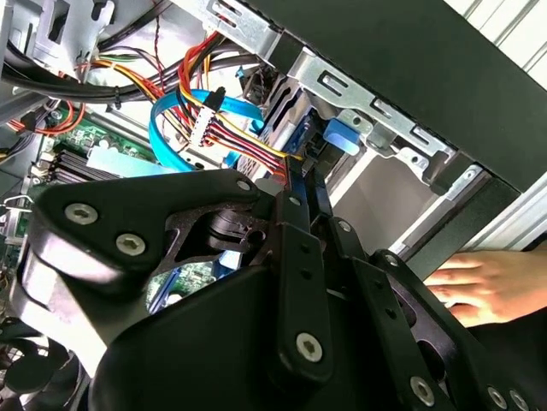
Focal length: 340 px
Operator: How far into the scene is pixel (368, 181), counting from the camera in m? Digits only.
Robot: 0.27
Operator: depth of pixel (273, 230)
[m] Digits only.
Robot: 0.10
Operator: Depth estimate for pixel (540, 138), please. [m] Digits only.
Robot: 0.14
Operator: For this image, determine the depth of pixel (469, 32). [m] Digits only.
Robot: 0.12
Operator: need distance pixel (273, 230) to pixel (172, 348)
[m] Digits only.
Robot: 0.05
